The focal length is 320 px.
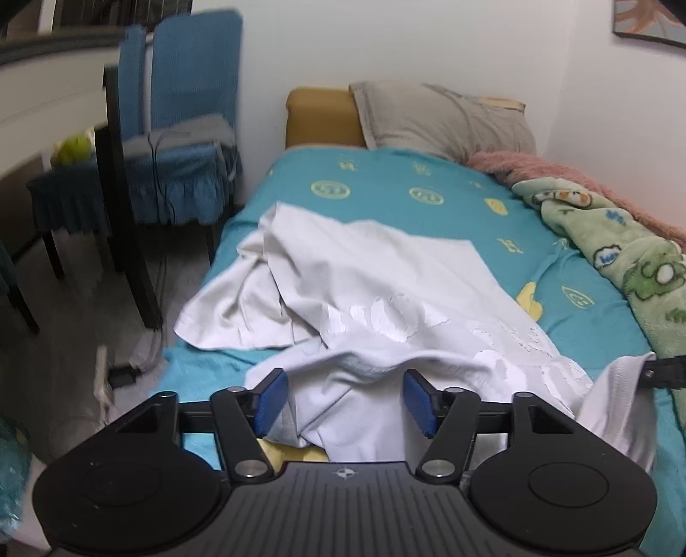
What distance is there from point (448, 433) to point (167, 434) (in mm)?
73

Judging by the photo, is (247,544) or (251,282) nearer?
(247,544)

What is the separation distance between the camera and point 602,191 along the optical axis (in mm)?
644

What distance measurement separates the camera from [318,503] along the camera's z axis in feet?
0.166

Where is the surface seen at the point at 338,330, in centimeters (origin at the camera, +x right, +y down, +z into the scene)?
(-0.6, 2.1, 22.2)

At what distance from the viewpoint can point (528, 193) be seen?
70.9 centimetres

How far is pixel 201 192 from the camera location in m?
0.817

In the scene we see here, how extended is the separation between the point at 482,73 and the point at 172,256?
1373 millimetres

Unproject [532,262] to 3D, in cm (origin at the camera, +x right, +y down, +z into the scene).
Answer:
(32.2, -6.3, 48.4)

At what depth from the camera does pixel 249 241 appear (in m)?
0.317

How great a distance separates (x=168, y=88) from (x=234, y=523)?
1348 mm

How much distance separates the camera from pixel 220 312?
273 millimetres

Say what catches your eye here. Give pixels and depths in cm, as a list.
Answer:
- white T-shirt [386, 300]: 24.9 cm
- bed [386, 202]: 58.1 cm
- dark desk leg [129, 214]: 59.3 cm

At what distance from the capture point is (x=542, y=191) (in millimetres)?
669

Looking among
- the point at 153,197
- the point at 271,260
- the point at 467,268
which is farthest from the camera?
the point at 153,197

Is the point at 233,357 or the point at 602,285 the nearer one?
the point at 233,357

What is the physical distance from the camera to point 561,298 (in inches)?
16.93

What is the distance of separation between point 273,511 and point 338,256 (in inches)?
9.60
